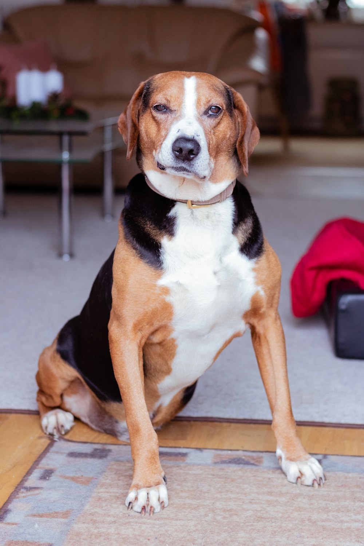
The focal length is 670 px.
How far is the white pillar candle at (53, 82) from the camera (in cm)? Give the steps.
Opposite edges: (52, 68), (52, 93)
Real span ~ 16.6 cm
Span in pixels = 93 - 68 = 25 px
Depth = focal length * real span / span in pixels = 670 * 16.6 / 25 = 444.9 cm
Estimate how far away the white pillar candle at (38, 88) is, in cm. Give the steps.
Opposite edges: (36, 69), (38, 102)
Real span ~ 21.7 cm
Span in pixels = sqrt((38 - 36)**2 + (102 - 69)**2) = 33 px
Depth = focal length * real span / span in pixels = 670 * 21.7 / 33 = 440.6 cm
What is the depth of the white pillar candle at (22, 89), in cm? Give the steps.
Opposite edges: (22, 69), (23, 105)
Real span ~ 23.7 cm
Span in pixels = sqrt((23 - 22)**2 + (105 - 69)**2) = 36 px
Depth = focal length * real span / span in pixels = 670 * 23.7 / 36 = 441.1 cm
